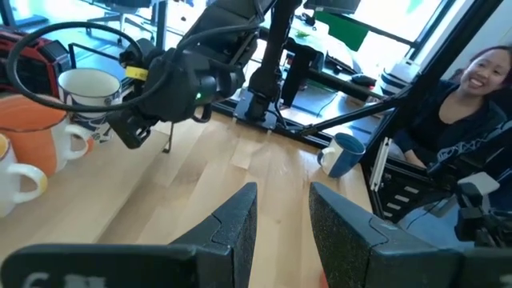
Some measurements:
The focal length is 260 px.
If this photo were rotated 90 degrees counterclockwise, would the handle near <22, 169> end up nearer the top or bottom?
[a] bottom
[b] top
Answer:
[a]
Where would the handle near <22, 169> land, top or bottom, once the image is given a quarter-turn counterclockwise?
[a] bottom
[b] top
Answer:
[a]
